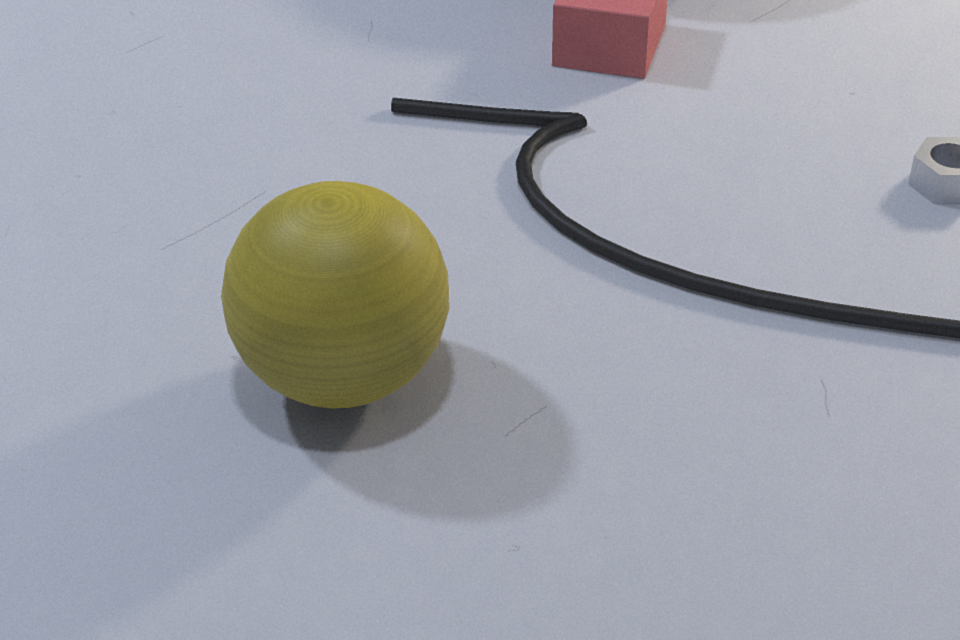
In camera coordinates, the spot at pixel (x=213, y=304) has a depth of 564 millimeters.
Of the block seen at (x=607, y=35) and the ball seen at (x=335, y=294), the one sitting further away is the block.
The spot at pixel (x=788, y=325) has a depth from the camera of 552 millimeters.
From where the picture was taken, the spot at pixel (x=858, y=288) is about 567 millimeters away.
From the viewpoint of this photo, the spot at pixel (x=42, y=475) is 500 millimeters away.
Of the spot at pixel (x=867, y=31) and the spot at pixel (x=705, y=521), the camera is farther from the spot at pixel (x=867, y=31).
